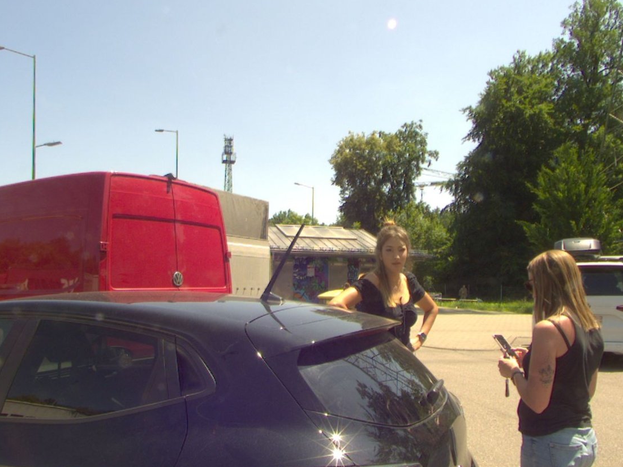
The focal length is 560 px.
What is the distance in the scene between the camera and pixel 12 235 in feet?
18.0

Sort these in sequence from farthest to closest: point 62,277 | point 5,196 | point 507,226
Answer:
point 507,226
point 5,196
point 62,277

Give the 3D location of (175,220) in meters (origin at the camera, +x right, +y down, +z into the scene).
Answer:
(-1.37, -0.12, 5.50)

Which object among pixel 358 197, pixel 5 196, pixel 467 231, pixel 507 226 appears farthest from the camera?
pixel 358 197

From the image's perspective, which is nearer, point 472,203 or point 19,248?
point 19,248

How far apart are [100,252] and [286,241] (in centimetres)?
2460

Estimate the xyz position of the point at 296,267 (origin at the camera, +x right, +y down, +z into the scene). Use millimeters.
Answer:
(-839, 1771, 29441)

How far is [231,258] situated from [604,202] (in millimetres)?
31107

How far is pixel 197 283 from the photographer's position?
5.66m

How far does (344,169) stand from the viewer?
63.6m

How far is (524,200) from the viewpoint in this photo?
57.1 meters

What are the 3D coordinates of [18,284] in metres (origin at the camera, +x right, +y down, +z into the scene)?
(-2.91, 0.48, 5.31)

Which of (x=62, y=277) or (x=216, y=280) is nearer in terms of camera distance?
(x=62, y=277)

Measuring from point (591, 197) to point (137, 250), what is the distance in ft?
106

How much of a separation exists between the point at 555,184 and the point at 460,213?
69.0ft

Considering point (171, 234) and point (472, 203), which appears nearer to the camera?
point (171, 234)

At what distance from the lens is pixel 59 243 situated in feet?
16.7

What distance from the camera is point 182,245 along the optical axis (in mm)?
5549

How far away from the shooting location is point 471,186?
52.6 meters

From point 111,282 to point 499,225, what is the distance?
4892 centimetres

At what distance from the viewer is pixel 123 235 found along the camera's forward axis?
16.3ft

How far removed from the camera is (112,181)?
495 centimetres

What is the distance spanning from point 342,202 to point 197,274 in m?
60.1
